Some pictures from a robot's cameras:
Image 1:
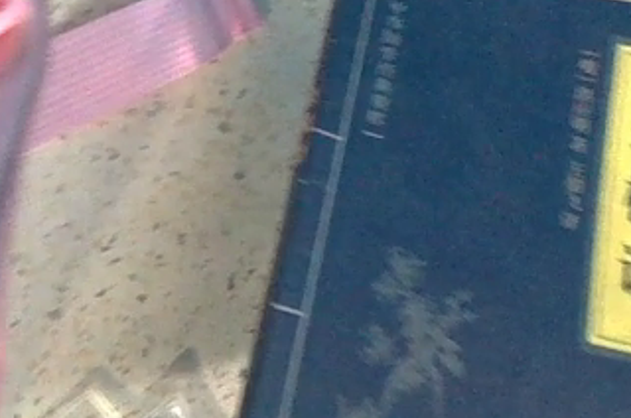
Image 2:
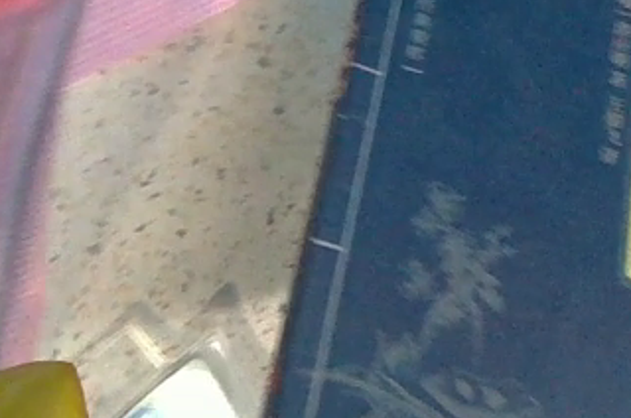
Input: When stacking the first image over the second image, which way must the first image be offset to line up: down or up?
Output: up
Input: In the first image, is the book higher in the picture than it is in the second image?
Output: no
